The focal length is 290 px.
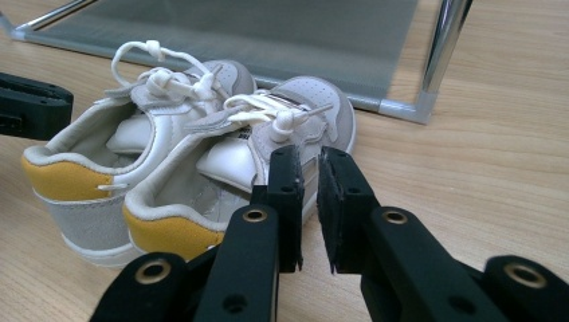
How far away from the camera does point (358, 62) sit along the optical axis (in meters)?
0.27

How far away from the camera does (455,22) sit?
0.16m

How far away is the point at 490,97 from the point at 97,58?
0.38m

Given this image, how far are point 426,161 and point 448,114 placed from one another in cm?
5.3

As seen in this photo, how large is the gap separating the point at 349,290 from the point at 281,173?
88 mm

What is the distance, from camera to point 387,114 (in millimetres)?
215

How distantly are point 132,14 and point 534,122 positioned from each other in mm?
441

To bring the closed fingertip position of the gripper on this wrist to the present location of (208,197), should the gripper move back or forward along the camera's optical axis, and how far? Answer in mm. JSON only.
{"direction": "forward", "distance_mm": 47}

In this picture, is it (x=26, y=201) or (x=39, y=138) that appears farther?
(x=26, y=201)

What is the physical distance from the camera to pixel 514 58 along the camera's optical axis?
0.26 m

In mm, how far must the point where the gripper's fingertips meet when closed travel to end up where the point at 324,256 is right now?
60

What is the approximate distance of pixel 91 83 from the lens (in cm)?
27.9

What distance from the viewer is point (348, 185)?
7.7 centimetres

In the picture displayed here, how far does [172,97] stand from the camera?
142mm

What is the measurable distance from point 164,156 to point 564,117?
0.26 metres

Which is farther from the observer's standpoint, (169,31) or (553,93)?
(169,31)

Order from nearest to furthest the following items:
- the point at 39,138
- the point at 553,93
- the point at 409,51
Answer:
the point at 39,138 → the point at 553,93 → the point at 409,51

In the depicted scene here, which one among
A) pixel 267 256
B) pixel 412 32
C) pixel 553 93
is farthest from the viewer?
pixel 412 32

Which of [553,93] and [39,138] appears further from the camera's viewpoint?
[553,93]

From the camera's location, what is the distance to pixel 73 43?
1.056ft

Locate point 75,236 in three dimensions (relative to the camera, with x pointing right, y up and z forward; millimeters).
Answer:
(-96, -35, 133)

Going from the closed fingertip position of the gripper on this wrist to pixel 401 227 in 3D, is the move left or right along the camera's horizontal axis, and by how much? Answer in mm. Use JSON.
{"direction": "right", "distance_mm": 18}

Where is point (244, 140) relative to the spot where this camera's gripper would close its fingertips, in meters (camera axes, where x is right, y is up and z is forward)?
(-0.027, 0.016, 0.022)

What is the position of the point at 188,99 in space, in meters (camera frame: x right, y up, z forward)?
(-0.047, 0.030, 0.142)

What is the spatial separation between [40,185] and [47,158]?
0.01 m

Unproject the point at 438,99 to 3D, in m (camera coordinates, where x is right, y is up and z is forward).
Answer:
(0.120, 0.047, 0.226)

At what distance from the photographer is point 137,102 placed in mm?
140
